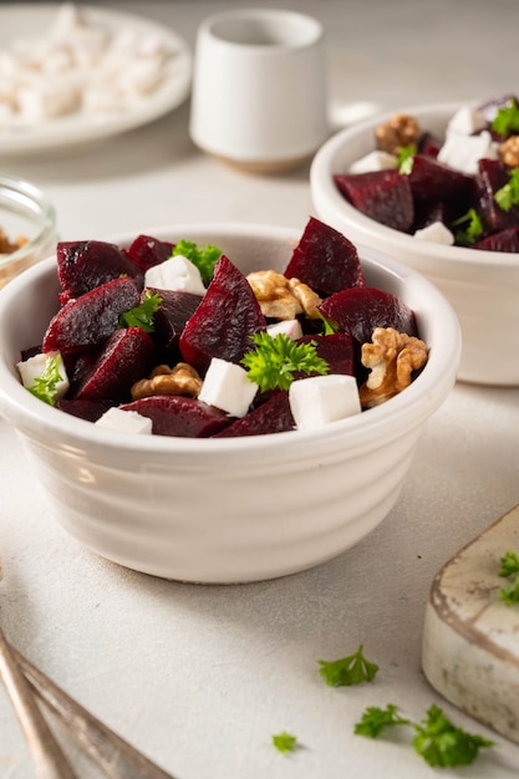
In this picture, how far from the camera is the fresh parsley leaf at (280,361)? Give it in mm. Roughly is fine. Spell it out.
five hundred seventy-six millimetres
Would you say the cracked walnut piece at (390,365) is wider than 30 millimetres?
nope
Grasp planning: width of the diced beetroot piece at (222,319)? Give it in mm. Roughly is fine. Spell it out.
twenty-four millimetres
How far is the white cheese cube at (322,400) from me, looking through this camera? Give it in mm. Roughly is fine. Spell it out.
five hundred fifty-six millimetres
